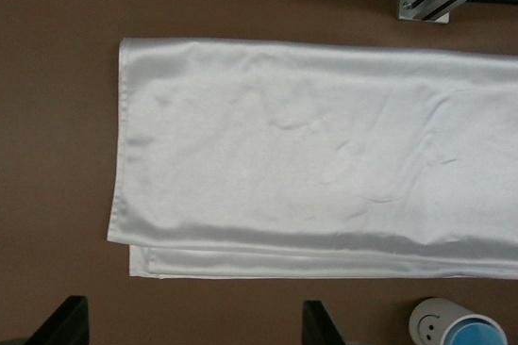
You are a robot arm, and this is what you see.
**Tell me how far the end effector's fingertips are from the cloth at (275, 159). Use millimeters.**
418

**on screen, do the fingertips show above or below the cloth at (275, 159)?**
below

